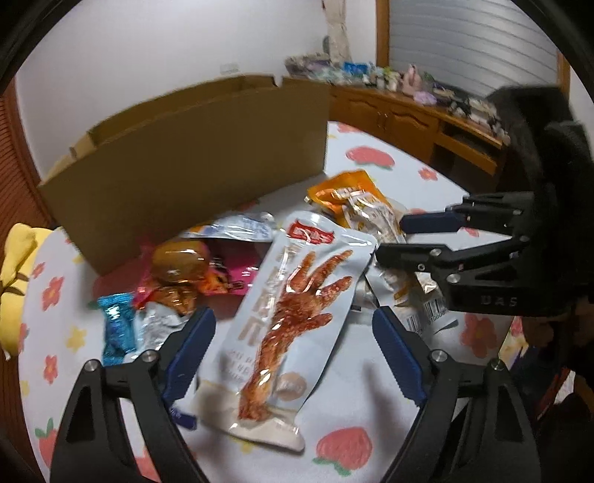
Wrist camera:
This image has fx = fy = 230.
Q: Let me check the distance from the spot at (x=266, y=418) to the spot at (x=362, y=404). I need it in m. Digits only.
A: 0.06
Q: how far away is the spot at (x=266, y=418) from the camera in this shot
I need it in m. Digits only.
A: 0.10
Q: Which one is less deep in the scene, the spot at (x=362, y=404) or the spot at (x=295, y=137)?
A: spot at (x=362, y=404)
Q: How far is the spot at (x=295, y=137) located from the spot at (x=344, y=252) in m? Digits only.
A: 0.14
